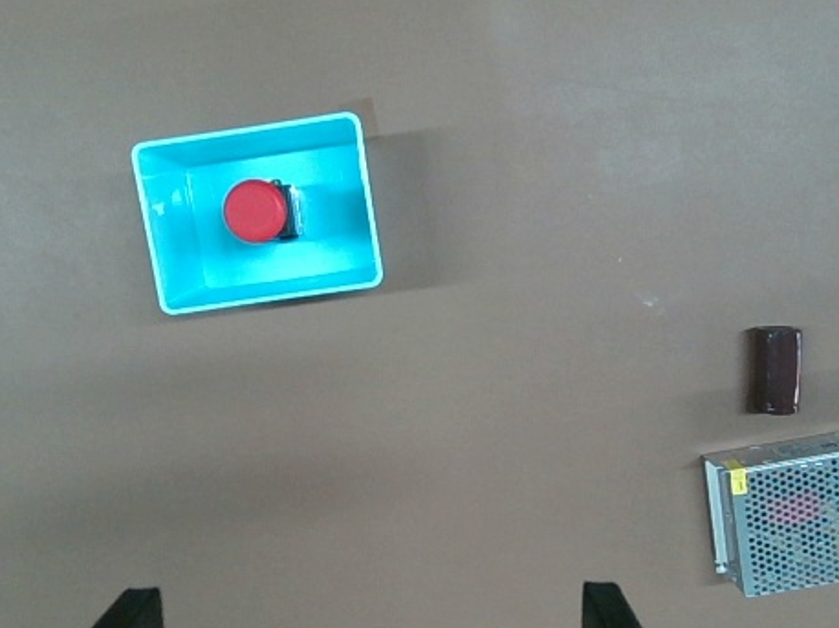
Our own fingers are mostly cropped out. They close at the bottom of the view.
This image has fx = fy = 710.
Operator: How far off is the red button located at (255, 205) from the hand's fingertips?
Robot: about 31.5 cm
